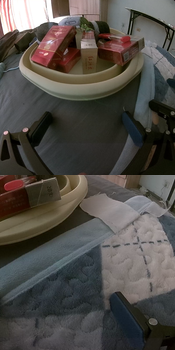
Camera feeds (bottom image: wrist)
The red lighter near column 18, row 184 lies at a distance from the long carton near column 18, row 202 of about 1.0 in.
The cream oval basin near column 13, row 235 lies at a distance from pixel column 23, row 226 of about 0.5 in.
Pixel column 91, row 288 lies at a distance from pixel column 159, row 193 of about 76.0 in.
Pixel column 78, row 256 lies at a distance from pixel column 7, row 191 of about 4.2 in.
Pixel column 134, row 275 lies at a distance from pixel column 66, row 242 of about 3.2 in.
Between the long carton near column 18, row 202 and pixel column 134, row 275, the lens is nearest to the long carton near column 18, row 202.
